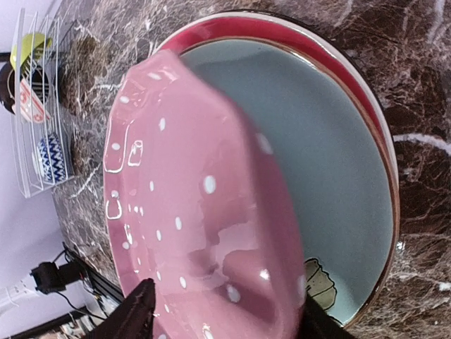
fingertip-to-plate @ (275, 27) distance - 0.123 meters
